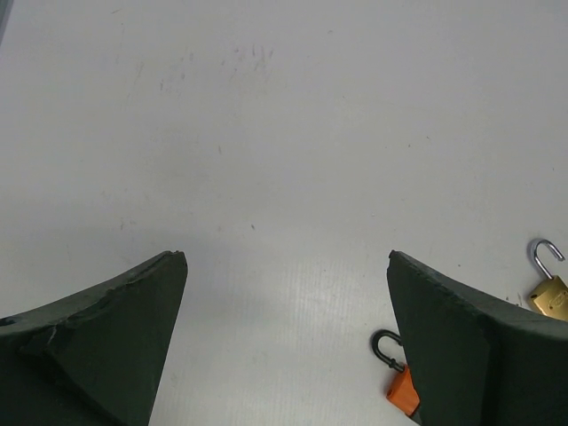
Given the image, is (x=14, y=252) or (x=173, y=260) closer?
(x=173, y=260)

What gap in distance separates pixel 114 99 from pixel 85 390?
36.2 centimetres

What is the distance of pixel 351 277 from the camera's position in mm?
376

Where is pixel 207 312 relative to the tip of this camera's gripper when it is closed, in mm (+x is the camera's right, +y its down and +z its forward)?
(-78, 79, 200)

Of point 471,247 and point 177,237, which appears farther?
point 471,247

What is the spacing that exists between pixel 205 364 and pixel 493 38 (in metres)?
0.530

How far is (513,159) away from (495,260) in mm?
131

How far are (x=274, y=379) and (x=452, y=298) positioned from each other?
0.981ft

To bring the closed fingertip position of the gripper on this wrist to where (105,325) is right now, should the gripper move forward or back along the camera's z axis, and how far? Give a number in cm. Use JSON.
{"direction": "back", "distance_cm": 6.3}

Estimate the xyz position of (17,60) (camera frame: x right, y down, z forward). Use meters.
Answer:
(-0.281, -0.164, 0.363)

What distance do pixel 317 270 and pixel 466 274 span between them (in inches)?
6.88

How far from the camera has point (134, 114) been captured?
14.60 inches

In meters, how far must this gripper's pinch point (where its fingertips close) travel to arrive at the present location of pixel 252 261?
0.219

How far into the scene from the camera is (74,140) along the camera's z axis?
358mm

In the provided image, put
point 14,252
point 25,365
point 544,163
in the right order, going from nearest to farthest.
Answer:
point 25,365 < point 14,252 < point 544,163

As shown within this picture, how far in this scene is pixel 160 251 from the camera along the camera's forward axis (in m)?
0.352

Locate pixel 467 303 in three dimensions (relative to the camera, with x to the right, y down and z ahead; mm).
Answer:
(47, 22, 88)

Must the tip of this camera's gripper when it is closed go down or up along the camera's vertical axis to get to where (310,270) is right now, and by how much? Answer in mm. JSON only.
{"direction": "down", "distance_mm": 39}

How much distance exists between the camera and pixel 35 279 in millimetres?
333

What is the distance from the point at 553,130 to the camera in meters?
0.443

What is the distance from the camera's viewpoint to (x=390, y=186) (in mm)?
399

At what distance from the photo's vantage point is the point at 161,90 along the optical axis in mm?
379

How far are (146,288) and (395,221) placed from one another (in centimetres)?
33.0

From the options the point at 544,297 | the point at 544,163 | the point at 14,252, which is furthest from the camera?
the point at 544,163

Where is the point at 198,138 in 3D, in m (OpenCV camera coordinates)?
(-0.093, -0.084, 0.376)

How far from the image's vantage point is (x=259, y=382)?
0.346 metres

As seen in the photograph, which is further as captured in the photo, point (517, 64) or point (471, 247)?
point (517, 64)
